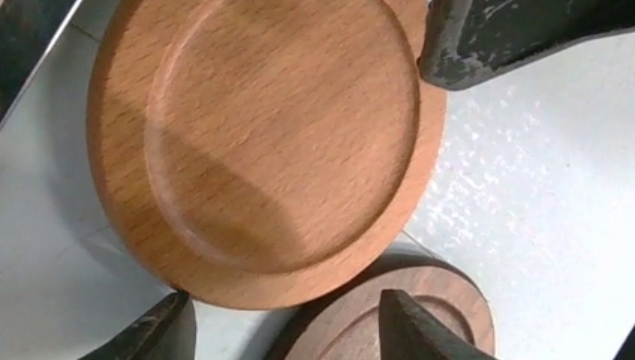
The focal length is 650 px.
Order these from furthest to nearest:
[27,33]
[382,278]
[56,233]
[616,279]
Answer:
[616,279]
[382,278]
[56,233]
[27,33]

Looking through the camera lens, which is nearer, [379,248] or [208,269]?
[208,269]

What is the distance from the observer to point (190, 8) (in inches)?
4.97

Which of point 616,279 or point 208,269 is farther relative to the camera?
point 616,279

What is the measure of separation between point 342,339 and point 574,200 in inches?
3.96

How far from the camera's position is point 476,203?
0.644 ft

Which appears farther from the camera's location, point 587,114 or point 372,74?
point 587,114

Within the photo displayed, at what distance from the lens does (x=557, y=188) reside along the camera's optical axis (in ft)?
0.707

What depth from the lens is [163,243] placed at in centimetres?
13.6

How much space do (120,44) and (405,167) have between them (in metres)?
0.078

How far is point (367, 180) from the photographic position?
6.33 inches

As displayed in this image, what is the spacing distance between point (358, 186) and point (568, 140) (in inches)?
3.49

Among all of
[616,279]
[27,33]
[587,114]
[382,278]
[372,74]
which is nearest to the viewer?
[27,33]

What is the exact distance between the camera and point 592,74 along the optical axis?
0.209 meters

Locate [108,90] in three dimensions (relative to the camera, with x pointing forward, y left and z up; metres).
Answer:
(0.122, 0.040, 0.017)

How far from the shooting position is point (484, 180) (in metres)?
0.196

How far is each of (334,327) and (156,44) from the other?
0.087m

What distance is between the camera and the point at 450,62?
0.388 feet

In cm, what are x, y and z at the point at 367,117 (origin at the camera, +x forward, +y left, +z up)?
(15.6, -1.2, 1.5)

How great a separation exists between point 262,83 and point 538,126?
10.1 centimetres

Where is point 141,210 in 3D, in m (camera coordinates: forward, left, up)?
(0.132, 0.037, -0.006)

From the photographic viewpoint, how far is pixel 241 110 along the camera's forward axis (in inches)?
5.44

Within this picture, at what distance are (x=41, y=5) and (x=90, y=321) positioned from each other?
0.224 feet
